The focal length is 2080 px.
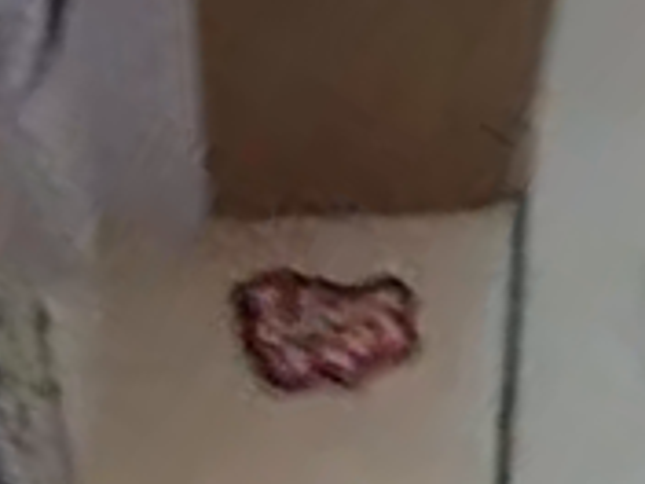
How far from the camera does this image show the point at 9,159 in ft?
1.363

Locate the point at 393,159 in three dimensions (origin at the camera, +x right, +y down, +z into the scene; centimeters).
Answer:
(2.2, -2.6, 65.4)

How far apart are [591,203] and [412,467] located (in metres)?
0.110

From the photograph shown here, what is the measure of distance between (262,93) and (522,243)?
0.128 m

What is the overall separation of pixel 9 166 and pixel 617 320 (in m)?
0.331

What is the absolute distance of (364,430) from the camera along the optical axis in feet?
2.266

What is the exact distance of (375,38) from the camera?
0.603 m

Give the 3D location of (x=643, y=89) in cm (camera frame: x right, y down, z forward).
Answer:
(10.8, -5.1, 71.3)

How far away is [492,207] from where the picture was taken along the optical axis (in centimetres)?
72.3

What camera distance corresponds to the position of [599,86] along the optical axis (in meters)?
0.716

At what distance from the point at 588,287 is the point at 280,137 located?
128mm

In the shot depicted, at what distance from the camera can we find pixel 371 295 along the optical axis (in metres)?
0.714

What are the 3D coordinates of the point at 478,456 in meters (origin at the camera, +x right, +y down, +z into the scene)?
(0.050, 0.070, 0.687)

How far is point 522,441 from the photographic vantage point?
0.690m

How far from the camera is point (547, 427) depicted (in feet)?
2.272

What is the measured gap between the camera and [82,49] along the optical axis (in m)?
0.701
